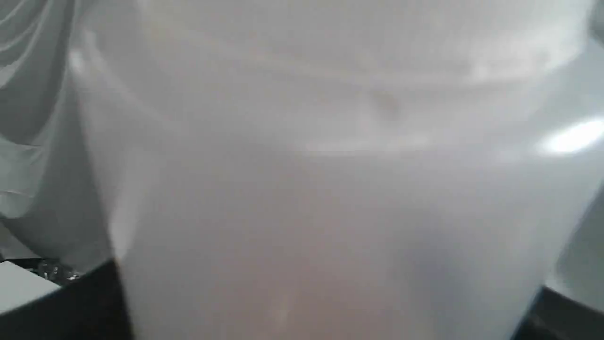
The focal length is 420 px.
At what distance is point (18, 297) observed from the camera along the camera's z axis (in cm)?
72.8

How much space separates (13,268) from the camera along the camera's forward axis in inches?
32.29
